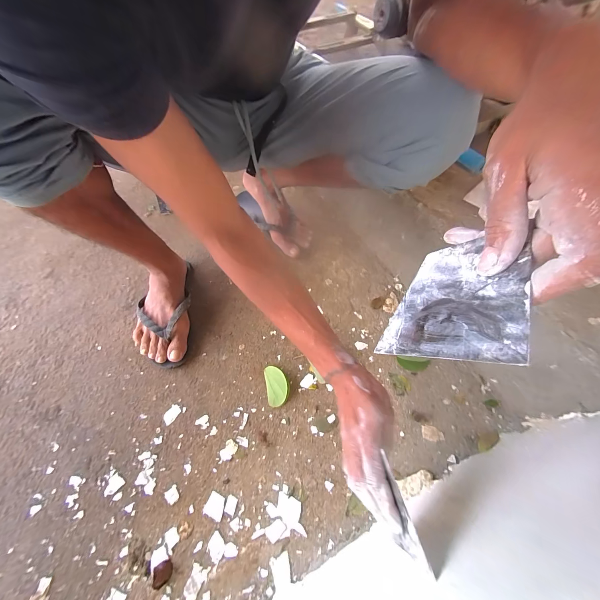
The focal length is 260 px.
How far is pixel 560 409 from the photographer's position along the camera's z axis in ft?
1.220

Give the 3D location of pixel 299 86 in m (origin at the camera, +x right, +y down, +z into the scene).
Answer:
(0.000, -0.316, 0.388)

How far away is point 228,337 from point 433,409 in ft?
1.280

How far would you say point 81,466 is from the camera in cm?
40.2

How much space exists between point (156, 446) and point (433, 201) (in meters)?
0.620

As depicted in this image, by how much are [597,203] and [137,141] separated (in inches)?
11.19

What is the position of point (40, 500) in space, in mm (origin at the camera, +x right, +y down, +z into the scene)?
(-374, 289, 377)

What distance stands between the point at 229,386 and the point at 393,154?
1.414 ft

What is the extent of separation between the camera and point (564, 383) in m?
0.364

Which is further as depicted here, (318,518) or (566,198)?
(318,518)

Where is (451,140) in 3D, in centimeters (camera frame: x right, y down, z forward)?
(16.4, -17.3, 28.2)

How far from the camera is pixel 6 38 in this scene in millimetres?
148

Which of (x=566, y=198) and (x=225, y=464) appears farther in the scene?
(x=225, y=464)

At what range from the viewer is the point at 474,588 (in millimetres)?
374

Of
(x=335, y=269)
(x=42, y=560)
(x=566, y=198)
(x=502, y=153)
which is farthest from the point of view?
(x=335, y=269)

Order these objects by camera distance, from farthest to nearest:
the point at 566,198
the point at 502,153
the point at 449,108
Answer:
the point at 449,108 > the point at 502,153 > the point at 566,198

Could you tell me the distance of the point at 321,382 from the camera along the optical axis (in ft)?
1.509

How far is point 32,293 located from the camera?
0.555 meters

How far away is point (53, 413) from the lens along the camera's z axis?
1.426 ft

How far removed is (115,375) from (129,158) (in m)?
0.405

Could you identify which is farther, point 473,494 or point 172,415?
point 172,415

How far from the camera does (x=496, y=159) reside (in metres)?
0.152

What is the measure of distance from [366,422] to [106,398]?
43.7 centimetres
